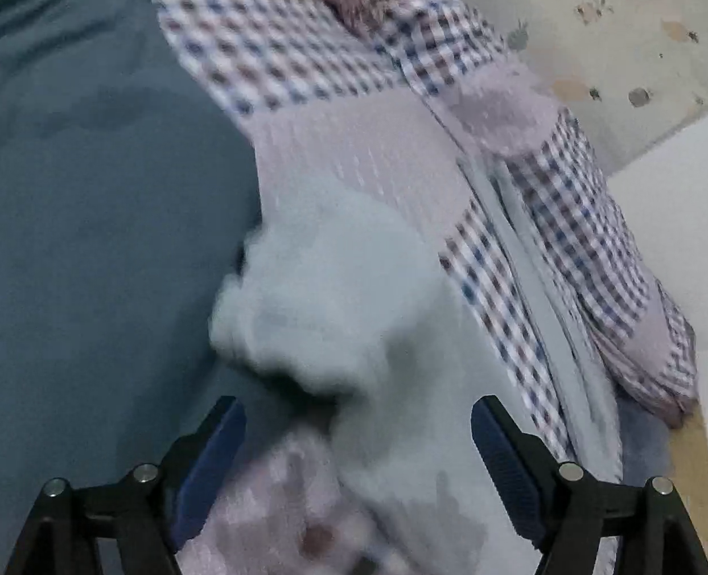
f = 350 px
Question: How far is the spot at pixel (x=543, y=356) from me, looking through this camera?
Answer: Looks like 52.2 centimetres.

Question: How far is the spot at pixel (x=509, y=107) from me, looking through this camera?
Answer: Looks like 63.2 centimetres.

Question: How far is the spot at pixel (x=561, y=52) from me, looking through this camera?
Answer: Looks like 83.5 centimetres.

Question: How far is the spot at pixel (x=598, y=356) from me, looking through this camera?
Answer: Looks like 87.1 centimetres.

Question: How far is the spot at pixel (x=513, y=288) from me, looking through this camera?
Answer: Looks like 53.1 centimetres.

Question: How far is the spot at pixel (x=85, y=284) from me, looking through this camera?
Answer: Looks like 10.7 centimetres.

